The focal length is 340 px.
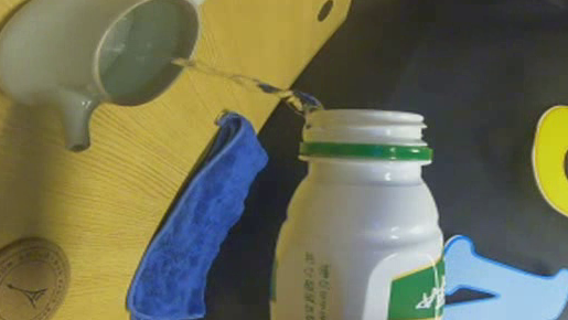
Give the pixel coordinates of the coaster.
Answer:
[20, 287]

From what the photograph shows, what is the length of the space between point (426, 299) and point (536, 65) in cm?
61.0

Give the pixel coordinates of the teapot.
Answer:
(94, 48)

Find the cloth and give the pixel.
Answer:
[192,225]

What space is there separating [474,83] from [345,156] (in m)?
0.540

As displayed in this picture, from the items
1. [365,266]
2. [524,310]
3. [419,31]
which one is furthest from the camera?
[419,31]

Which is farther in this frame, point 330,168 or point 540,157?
point 540,157

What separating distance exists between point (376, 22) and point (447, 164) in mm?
326

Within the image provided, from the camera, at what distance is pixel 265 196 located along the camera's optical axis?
48.7 cm

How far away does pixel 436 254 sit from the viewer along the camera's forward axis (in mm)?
88

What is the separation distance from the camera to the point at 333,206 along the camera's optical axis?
91 millimetres

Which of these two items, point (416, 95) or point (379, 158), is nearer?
point (379, 158)

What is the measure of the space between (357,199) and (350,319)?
0.039 metres

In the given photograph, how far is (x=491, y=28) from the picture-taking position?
47.8 cm

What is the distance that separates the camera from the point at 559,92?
1.451 ft

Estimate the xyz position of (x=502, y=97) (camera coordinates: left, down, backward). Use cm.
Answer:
(-37.2, -15.2, -49.2)

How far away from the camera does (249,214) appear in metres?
0.484

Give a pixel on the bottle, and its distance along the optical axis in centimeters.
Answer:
[357, 275], 8.3 centimeters

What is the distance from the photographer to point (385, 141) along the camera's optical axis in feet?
0.296

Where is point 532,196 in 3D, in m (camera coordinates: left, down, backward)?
(-0.409, 0.047, -0.442)

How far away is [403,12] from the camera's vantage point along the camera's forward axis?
53.4 centimetres
